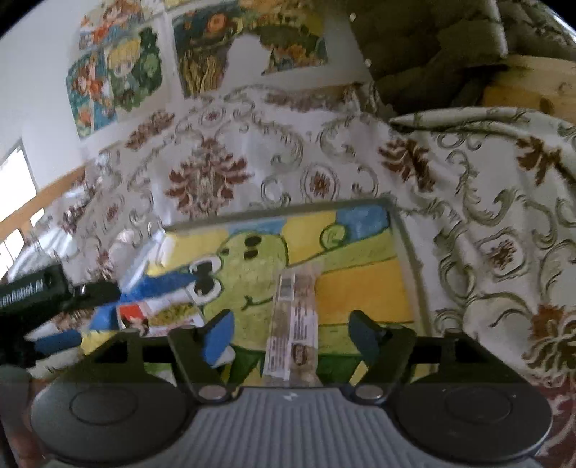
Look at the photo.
In the real scene, the spot at pixel x=225, y=49 and the spot at pixel x=481, y=320 are separated by 1.018 m, point to point.
Along the camera's viewing axis, the spot at pixel x=361, y=402 is 0.053 m out.
The picture puts the spot at pixel x=225, y=49 at a depth of 0.723 m.
Of the spot at pixel x=481, y=320 and the spot at pixel x=449, y=237, the shallower in depth is the spot at pixel x=481, y=320.
Checking the spot at pixel x=441, y=277 against the spot at pixel x=213, y=304, the farther from the camera turns out to be the spot at pixel x=213, y=304.
The real-world distance between the spot at pixel x=441, y=277 and the spot at pixel x=361, y=402 is approximately 0.228 m.
The spot at pixel x=290, y=40 has a depth from the camera of 0.715 m.
